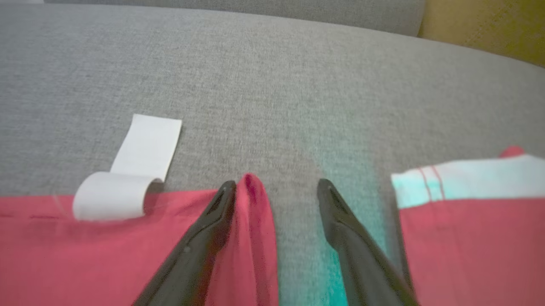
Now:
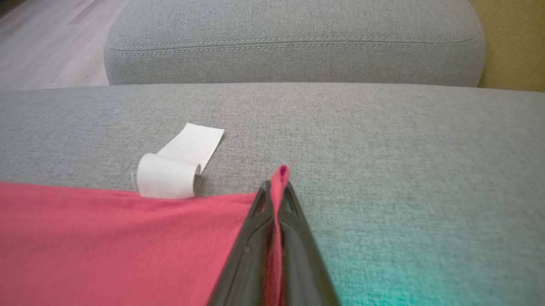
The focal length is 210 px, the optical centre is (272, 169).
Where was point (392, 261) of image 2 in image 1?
[287, 138]
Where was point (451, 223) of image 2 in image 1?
[335, 117]
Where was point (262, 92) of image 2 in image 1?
[206, 15]
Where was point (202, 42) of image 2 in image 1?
out of view
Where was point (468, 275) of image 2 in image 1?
[337, 147]
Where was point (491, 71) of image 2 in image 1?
[427, 28]
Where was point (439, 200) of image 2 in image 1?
[331, 103]
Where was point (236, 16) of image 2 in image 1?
out of view
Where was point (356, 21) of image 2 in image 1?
out of view
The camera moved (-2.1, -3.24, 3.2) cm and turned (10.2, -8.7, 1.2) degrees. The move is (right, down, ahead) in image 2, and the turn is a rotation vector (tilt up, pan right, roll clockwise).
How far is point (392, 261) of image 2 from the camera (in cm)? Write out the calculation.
Match in image 1: (287, 138)
Lens distortion: small
Corrected for the turn = (287, 138) rotated by (-10.2, 8.7, -1.2) degrees = (319, 175)
Shift in y = 175 - 261 = -86 px
Pixels from centre = 175 - 169 = 6 px
Depth = (focal length × move down - pixels from centre × move ahead) / shift = (210 × (-3.24) - 6 × 3.2) / (-86) = (-680.4 - 19.2) / (-86) = -699.6 / (-86) = 8.1 cm
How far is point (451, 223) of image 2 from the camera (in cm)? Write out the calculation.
Match in image 1: (335, 117)
Lens distortion: small
Corrected for the turn = (335, 117) rotated by (-10.2, 8.7, -1.2) degrees = (369, 152)
Shift in x = 369 - 451 = -82 px
Pixels from centre = 369 - 272 = 97 px
Depth = (focal length × move right - pixels from centre × move ahead) / shift = (210 × (-2.1) - 97 × 3.2) / (-82) = (-441 - 310.4) / (-82) = -751.4 / (-82) = 9.2 cm
